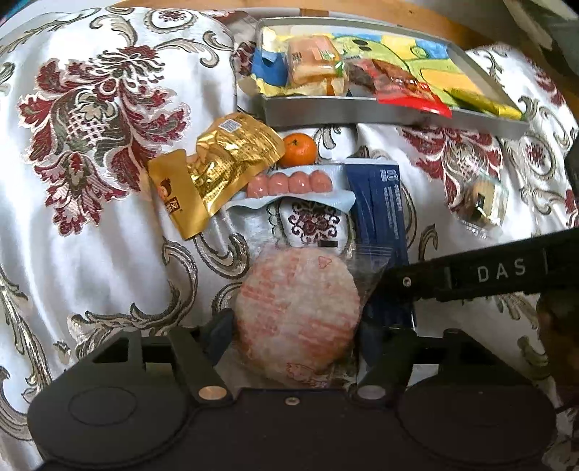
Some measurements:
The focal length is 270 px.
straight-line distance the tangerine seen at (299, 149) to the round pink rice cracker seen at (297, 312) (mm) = 152
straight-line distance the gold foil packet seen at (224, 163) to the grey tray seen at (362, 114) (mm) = 145
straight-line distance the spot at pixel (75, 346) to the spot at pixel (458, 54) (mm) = 619
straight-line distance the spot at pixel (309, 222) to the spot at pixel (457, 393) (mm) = 152
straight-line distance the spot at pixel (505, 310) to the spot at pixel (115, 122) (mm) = 338
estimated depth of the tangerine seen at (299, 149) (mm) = 229
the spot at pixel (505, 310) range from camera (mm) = 173
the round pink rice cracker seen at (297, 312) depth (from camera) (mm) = 135
